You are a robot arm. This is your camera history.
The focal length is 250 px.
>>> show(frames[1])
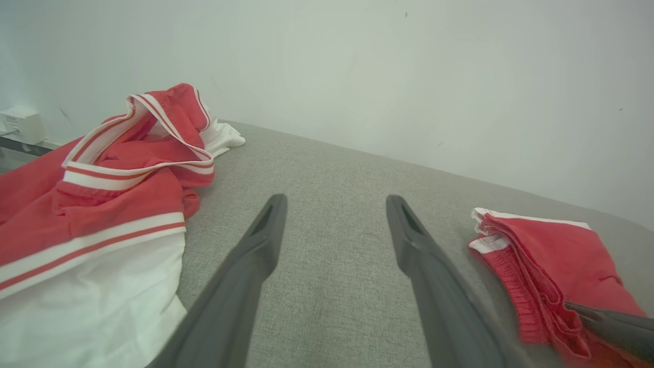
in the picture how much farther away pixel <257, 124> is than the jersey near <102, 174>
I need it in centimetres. 46.6 cm
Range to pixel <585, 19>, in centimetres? 47.1 cm
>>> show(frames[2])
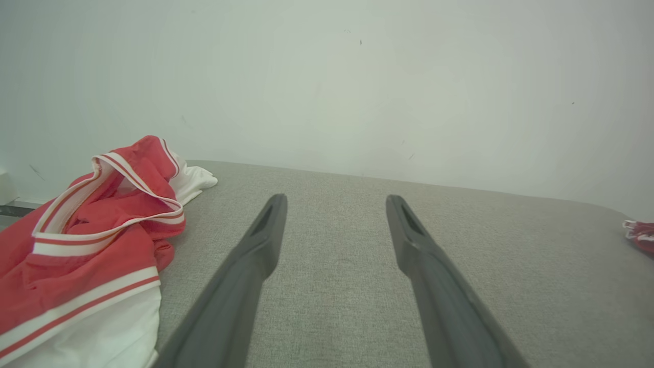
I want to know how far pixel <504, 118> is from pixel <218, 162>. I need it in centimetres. 69.4 cm
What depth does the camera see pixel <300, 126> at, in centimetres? 61.3 cm
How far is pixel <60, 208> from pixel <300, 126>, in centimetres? 47.0 cm
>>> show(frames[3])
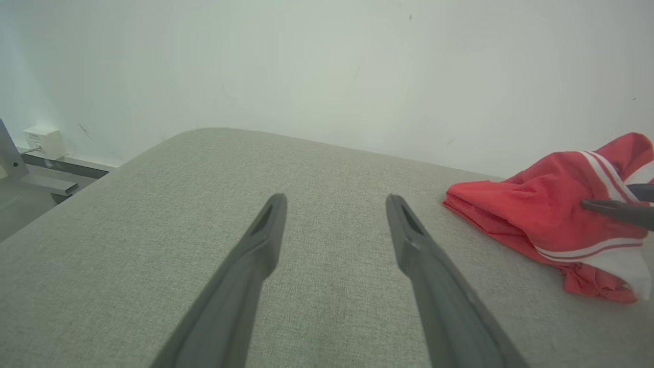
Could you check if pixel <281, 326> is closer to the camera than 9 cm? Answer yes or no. no
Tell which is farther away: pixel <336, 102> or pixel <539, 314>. pixel <336, 102>
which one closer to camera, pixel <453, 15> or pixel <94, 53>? pixel <453, 15>
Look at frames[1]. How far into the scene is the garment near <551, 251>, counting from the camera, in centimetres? 23.3 cm
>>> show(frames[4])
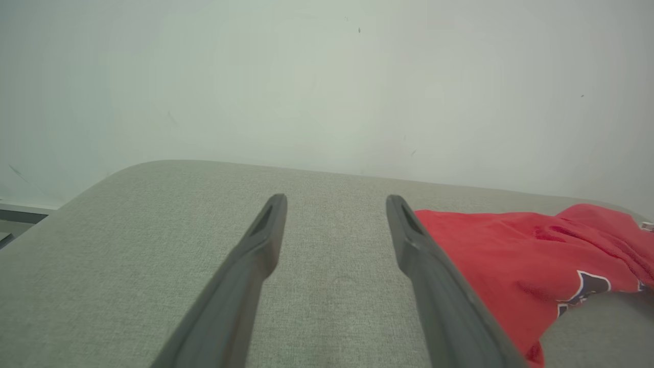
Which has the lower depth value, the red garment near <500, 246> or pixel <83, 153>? the red garment near <500, 246>
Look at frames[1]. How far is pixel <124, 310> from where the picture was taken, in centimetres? 14.8 cm
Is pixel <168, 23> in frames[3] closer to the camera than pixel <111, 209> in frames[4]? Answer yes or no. no
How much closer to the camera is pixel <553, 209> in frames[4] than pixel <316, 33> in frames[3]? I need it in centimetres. 10.8 cm
